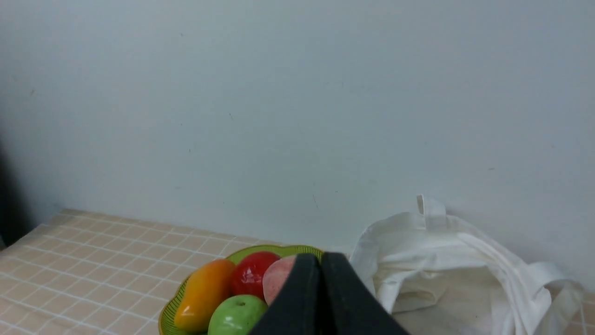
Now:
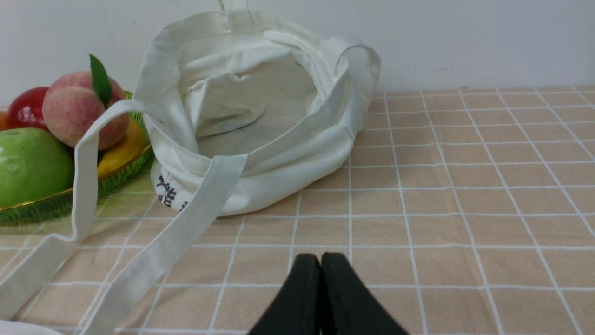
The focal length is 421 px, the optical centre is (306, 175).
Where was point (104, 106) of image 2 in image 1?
hidden
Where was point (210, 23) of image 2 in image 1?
[408, 221]
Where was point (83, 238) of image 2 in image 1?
out of view
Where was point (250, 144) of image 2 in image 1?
[430, 334]
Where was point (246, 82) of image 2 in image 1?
[435, 278]
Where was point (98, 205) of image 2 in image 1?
out of view
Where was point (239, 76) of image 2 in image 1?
[429, 273]
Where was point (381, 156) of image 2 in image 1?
out of view
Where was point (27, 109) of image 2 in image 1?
[249, 271]
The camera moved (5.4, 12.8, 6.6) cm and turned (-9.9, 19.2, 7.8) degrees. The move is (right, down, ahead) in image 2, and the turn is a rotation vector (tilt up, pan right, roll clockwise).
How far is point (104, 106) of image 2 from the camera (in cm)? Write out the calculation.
In image 1: hidden, so can't triangulate
Estimated depth: about 42.3 cm
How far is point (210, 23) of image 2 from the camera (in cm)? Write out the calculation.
In image 1: (408, 221)
Lens distortion: small
Corrected for the turn = (408, 221) rotated by (9.9, -19.2, -7.8) degrees = (265, 143)
Shift in y = 143 - 23 = 120 px
Pixels from centre = 143 - 175 = -32 px
Depth = (focal length * move down - pixels from centre * move ahead) / shift = (421 * 12.8 - (-32) * 6.6) / 120 = (5388.8 - (-211.2)) / 120 = 5600 / 120 = 46.7 cm
